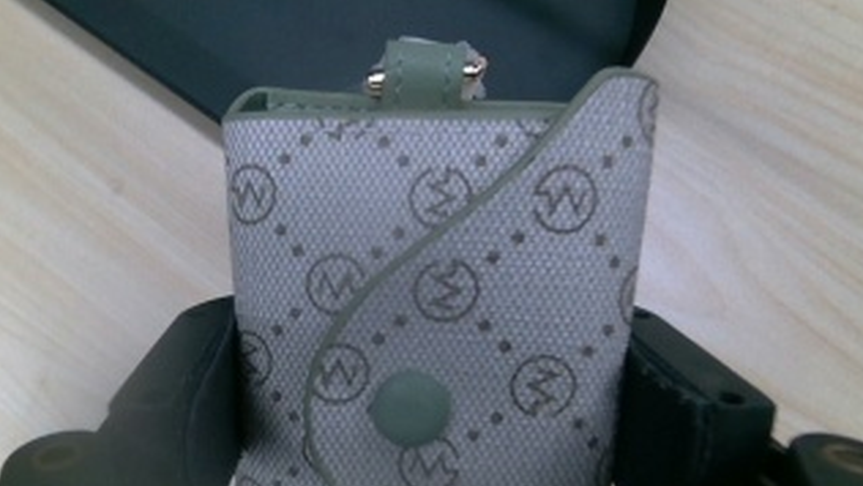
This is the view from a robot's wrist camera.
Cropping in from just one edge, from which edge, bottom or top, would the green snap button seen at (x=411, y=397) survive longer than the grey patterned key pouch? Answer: top
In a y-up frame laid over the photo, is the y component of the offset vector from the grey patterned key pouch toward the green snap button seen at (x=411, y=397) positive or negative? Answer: negative
